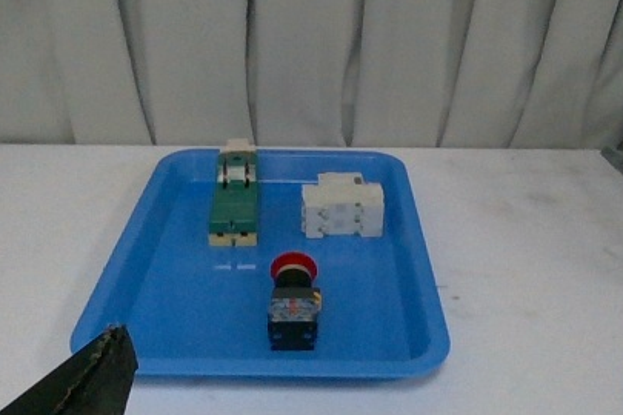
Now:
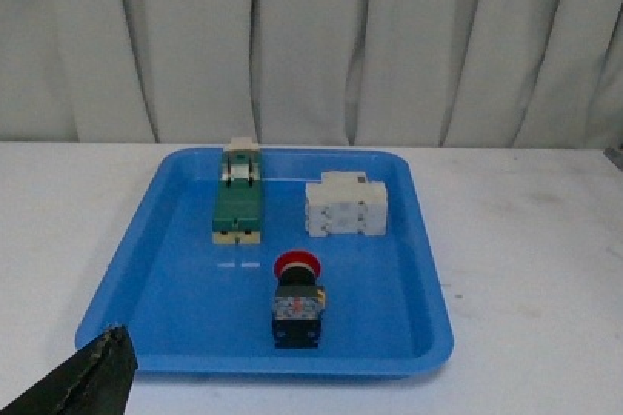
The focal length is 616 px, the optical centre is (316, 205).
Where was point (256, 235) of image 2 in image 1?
[252, 237]
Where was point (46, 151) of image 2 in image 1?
[43, 153]
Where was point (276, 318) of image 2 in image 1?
[271, 321]
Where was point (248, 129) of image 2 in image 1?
[244, 131]
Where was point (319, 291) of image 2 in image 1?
[315, 293]
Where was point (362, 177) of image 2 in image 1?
[358, 178]
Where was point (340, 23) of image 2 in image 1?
[336, 24]
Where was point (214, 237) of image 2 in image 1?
[210, 239]
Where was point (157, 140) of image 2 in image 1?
[154, 142]
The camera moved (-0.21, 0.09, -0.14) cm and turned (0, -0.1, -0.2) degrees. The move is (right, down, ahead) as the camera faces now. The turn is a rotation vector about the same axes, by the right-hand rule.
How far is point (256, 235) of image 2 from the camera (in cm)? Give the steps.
Match in image 1: (252, 237)
Lens distortion: small
Without the rotation = (252, 237) rotated by (0, 0.1, 0.2) degrees = (253, 237)
Disparity in x = 253 − 256 = -3 px, too small to triangulate
Estimated depth ≈ 58.5 cm
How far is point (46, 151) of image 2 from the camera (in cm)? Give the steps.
Match in image 1: (43, 153)
Lens distortion: small
Without the rotation = (43, 153) rotated by (0, 0.1, 0.2) degrees = (44, 152)
Disparity in x = 44 − 46 = -2 px, too small to triangulate
Estimated depth ≈ 75.5 cm
